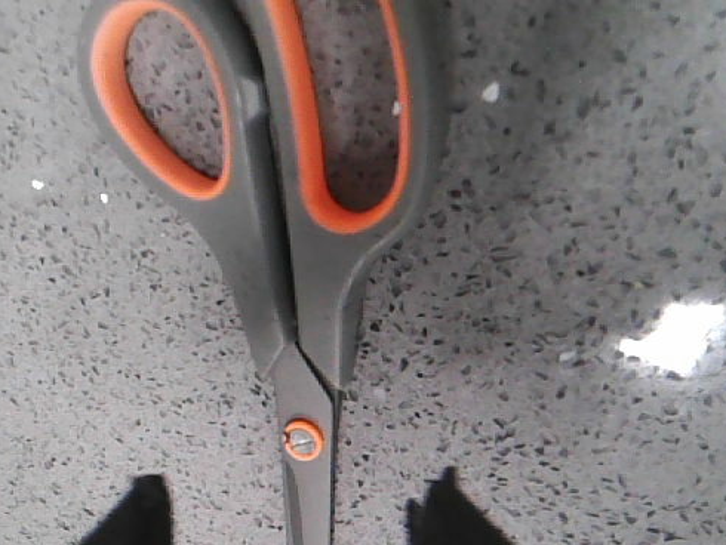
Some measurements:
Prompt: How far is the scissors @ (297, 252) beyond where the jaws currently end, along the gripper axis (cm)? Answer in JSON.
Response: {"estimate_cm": 5.5}

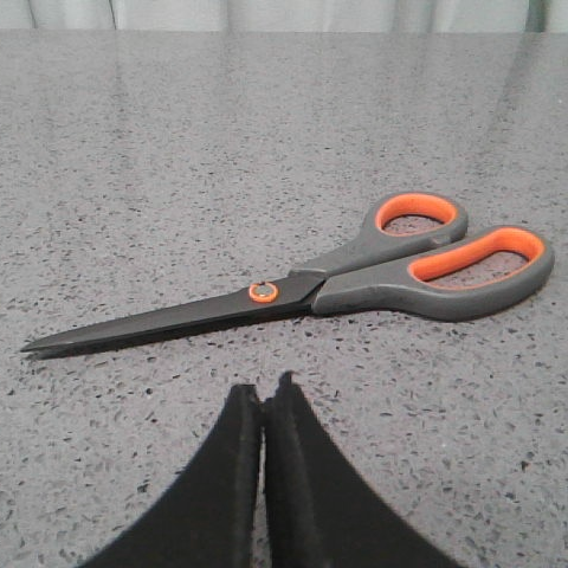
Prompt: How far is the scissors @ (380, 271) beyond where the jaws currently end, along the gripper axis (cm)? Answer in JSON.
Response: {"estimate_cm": 10.4}

